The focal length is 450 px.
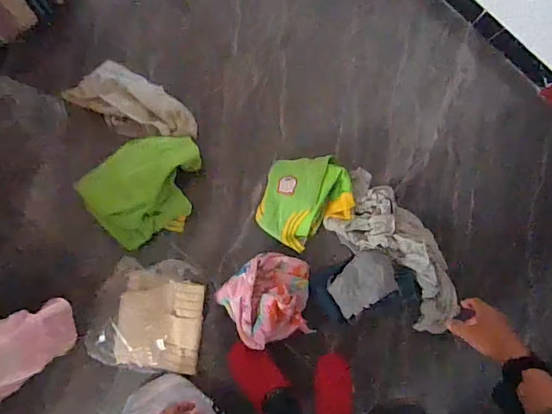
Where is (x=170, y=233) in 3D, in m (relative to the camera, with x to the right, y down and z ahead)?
(-0.290, 0.072, 1.288)

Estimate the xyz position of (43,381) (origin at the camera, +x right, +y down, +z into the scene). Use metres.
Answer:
(-0.689, 0.521, 1.438)

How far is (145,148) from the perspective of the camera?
1242 millimetres

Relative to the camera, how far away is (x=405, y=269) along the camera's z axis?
125.9 centimetres

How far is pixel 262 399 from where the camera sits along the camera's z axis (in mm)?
1222

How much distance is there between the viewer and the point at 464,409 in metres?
1.23

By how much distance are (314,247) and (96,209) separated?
593 millimetres

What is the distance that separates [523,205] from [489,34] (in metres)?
0.56

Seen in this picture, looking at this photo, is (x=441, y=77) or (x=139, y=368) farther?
(x=441, y=77)

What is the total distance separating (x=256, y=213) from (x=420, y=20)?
0.79 m

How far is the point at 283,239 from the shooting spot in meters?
1.25

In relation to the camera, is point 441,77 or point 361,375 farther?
point 441,77

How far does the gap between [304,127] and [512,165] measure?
0.70m

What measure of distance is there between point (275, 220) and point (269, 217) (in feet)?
0.07

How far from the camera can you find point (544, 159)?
1377 mm

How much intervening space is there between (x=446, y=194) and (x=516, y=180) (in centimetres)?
25.9

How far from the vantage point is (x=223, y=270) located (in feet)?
4.28

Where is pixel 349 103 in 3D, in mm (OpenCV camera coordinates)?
(219, -308, 1319)

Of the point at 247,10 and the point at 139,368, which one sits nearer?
the point at 139,368

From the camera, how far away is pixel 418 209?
4.440 feet

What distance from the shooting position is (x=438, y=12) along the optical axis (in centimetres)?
137.0
